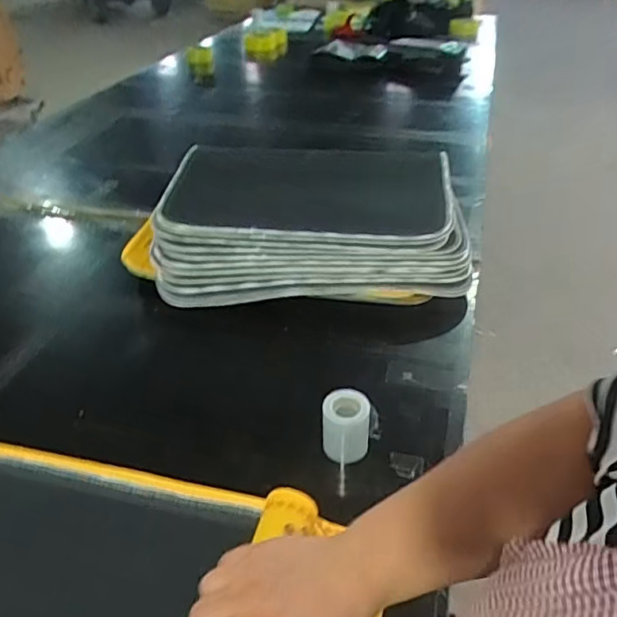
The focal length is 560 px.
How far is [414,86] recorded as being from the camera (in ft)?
6.659

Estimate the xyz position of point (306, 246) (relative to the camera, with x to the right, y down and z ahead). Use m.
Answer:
(-0.003, -0.099, 0.884)

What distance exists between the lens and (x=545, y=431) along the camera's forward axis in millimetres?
401

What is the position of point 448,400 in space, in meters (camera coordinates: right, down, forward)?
(0.179, 0.118, 0.712)

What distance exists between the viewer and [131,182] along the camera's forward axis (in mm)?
1376

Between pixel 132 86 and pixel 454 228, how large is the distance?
6.322 feet

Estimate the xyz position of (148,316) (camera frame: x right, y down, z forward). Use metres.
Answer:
(-0.245, 0.012, 0.852)

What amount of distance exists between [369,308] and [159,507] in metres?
0.459

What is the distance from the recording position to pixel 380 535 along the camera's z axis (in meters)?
0.389

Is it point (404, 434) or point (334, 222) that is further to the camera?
point (334, 222)

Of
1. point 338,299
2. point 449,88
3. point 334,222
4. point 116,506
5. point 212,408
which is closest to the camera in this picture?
point 116,506

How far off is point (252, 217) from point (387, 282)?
0.404 metres

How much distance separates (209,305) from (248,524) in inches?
16.27

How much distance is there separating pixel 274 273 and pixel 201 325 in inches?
5.48

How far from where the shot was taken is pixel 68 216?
1190 millimetres

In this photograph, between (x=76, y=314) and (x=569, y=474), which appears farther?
(x=76, y=314)

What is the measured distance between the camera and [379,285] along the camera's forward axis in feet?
2.765

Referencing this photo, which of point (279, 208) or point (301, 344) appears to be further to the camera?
point (279, 208)

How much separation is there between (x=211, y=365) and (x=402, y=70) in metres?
1.858

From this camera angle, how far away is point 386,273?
0.848m

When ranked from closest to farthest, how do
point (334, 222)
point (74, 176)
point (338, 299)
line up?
1. point (338, 299)
2. point (334, 222)
3. point (74, 176)

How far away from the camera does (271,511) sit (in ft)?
1.546

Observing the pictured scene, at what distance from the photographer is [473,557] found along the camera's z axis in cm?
38.2
